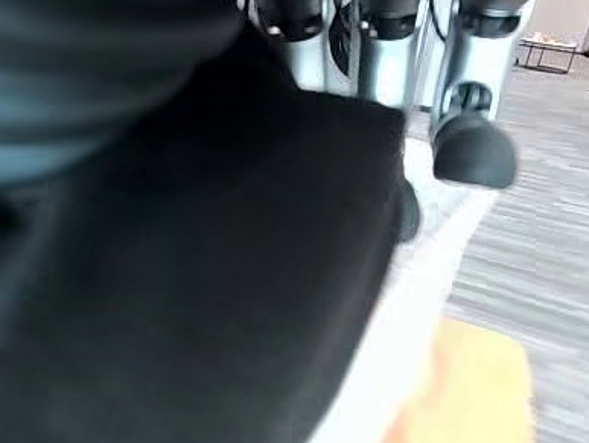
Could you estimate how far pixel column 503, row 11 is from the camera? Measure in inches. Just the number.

4

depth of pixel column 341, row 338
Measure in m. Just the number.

0.07

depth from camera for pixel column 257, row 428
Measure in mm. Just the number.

64

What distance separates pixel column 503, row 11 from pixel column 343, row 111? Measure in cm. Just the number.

5

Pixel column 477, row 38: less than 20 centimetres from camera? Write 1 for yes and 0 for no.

1

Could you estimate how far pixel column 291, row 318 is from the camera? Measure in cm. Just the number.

7

